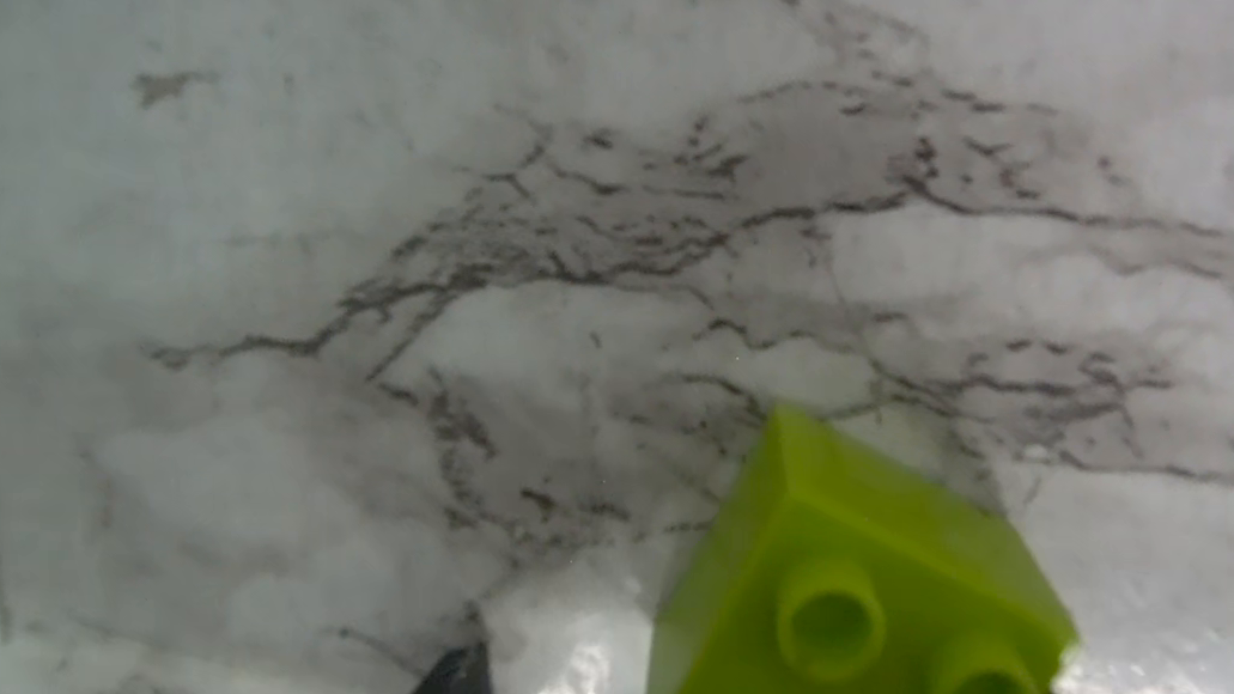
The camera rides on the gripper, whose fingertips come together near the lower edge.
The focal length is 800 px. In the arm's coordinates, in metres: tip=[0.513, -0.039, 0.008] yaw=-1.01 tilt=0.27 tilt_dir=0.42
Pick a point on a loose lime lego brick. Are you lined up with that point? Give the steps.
Loose lime lego brick: at (850, 643)
Spot straight below the gripper: (716, 684)
Gap right in the picture ≈ 0.011 m
Gap up in the picture ≈ 0.023 m
Picture right, in the arm's axes = (cos(yaw), sin(yaw)) = (cos(-1.01), sin(-1.01)) = (0.532, -0.847)
Picture up, in the arm's axes = (-sin(yaw), cos(yaw)) = (0.847, 0.532)
Move = gap right × picture right + gap up × picture up = 0.011 × (0.532, -0.847) + 0.023 × (0.847, 0.532) = (0.025, 0.003) m
New position = tip + move = (0.513, -0.039) + (0.025, 0.003) = (0.538, -0.036) m
Length of the move = √(0.025² + 0.003²) = 0.025 m
Lined up (within 0.02 m)? 0.025 ≥ 0.02, so no
